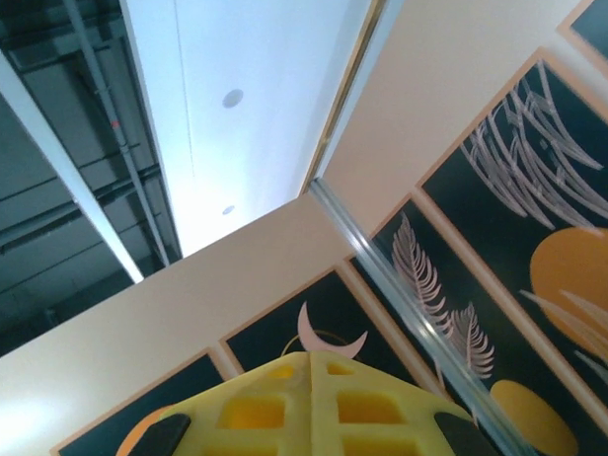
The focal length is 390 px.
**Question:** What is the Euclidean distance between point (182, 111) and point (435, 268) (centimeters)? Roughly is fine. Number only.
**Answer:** 179

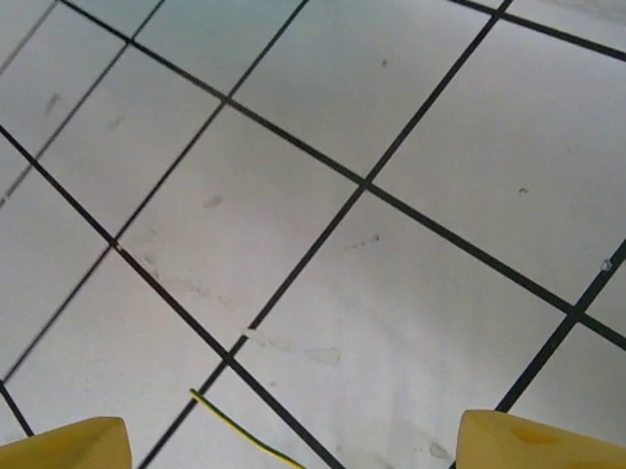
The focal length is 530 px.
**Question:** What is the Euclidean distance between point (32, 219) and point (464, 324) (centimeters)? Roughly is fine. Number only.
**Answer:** 26

